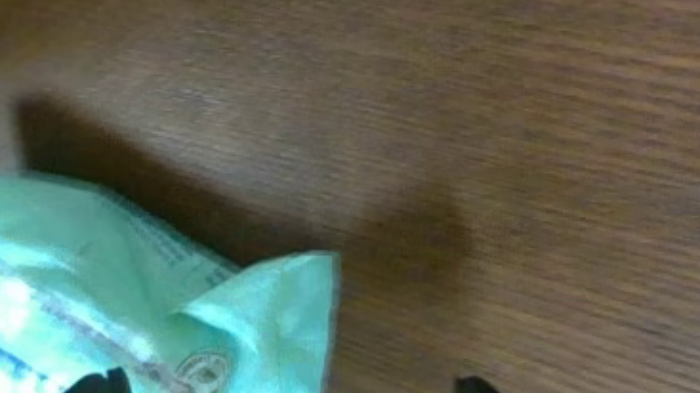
In the comparison between the spot at (239, 199) and the spot at (557, 243), the closer to the camera is the spot at (557, 243).
Along the camera's viewing axis, the spot at (487, 376) is 4.9 inches out.
For the spot at (594, 292) versus the spot at (94, 21), closer to the camera is the spot at (594, 292).
Depth-wise, the spot at (166, 180) exceeds the spot at (554, 336) by 1.0 inches.
